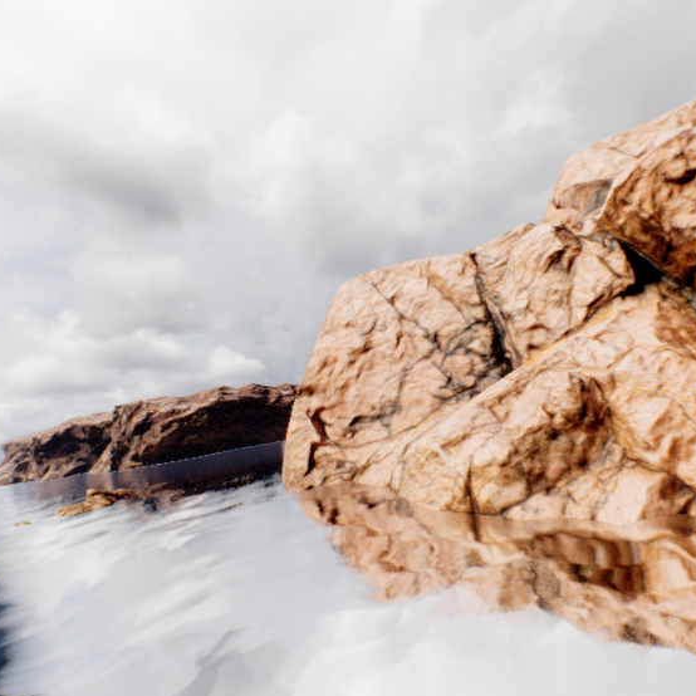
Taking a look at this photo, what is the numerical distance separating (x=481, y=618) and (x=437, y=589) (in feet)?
9.42

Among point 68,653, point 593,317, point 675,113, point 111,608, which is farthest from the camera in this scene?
point 675,113

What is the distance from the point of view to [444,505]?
2758cm

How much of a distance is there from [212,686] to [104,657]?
20.9 feet

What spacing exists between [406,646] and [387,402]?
125 ft

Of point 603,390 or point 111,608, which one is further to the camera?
point 603,390

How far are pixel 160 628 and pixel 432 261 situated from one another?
4991 centimetres

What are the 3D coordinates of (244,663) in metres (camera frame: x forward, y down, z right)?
(14.74, 11.81, -3.83)

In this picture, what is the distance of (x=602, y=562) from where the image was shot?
56.0ft

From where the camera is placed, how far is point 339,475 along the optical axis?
42.7 metres

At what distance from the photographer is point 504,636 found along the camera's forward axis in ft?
44.2

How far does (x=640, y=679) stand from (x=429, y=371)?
41.3 meters

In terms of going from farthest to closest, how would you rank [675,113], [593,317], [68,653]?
[675,113] → [593,317] → [68,653]

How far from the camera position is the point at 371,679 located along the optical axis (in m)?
12.7

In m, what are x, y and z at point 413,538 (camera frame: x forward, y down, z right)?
(23.58, 11.50, 4.01)

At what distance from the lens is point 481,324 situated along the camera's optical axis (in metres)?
50.3

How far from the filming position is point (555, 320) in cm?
3669

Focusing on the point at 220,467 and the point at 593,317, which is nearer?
the point at 593,317

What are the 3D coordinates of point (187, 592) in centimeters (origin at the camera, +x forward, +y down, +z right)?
(2194, 1344, -871)

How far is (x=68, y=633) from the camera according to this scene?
64.5 ft

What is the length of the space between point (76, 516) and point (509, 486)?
49916 mm

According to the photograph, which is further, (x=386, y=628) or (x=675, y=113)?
(x=675, y=113)

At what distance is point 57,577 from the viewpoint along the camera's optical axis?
92.7 ft
